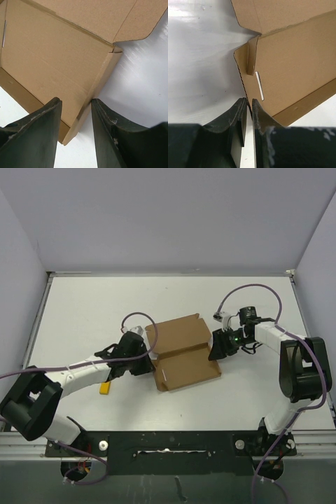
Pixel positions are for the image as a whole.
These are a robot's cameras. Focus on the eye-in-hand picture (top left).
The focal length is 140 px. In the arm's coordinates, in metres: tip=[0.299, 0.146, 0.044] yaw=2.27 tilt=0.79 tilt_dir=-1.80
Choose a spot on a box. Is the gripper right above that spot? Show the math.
Box: pixel (47, 59)
Spot straight below the gripper: (86, 93)
Offset right in the picture ≈ -0.064 m
Offset up in the picture ≈ 0.038 m
Picture right, in the arm's axes = (cos(yaw), sin(yaw)) = (cos(2.27), sin(2.27)) = (-0.644, 0.765)
Picture up, in the arm's axes = (-sin(yaw), cos(yaw)) = (-0.765, -0.644)
Move = offset right × picture right + offset up × picture up = -0.064 × (-0.644, 0.765) + 0.038 × (-0.765, -0.644) = (0.012, -0.073) m
New position = tip + move = (0.299, 0.146) + (0.012, -0.073) = (0.311, 0.073) m
Length of the move = √(0.012² + (-0.073)²) = 0.074 m
Lined up (within 0.02 m)? 0.074 ≥ 0.02, so no
